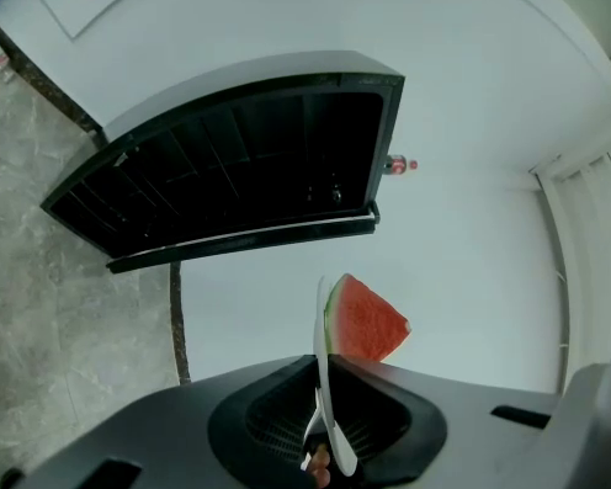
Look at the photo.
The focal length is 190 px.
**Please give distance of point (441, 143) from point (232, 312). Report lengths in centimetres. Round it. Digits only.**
134

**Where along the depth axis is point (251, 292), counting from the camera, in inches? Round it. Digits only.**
36

